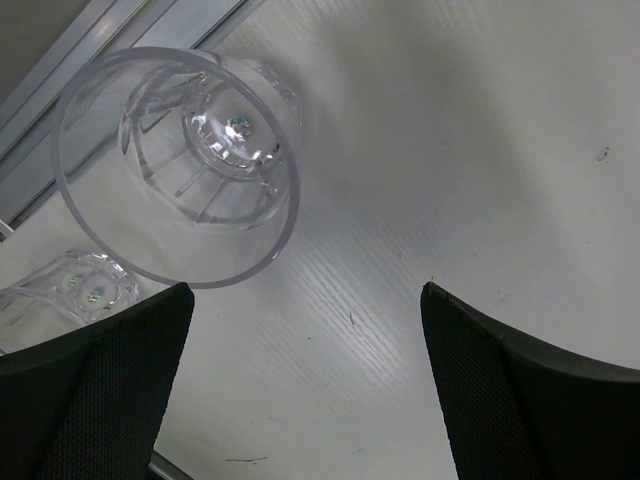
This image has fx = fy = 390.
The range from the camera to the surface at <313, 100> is 19.9 centimeters.
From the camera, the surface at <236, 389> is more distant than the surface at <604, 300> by 6.9 centimeters.
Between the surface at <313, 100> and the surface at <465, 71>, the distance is 7.5 centimeters.
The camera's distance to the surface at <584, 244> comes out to 22.4 centimeters.
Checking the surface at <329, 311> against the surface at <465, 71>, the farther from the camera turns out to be the surface at <329, 311>.
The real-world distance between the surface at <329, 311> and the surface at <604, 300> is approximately 17.2 centimeters.
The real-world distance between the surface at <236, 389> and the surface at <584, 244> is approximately 26.1 centimeters.
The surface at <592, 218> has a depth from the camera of 21.6 centimeters.
